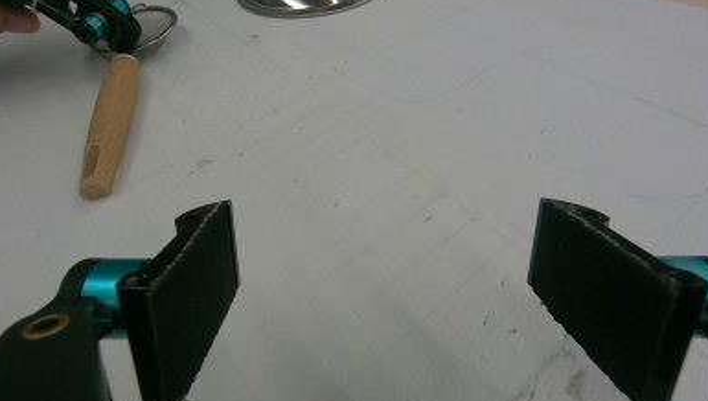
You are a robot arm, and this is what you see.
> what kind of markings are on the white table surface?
faint lines and small dark scuffs
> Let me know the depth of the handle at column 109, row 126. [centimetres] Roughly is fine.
23 cm
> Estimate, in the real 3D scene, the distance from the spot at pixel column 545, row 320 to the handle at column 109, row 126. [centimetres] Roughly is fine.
24 cm
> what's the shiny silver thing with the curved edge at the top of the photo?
it looks like part of a round metal dish or lid, but it's mostly cut off.
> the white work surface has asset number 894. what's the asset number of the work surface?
the work surface's asset number is 894.
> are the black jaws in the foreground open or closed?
they're open, with a wide gap between them.
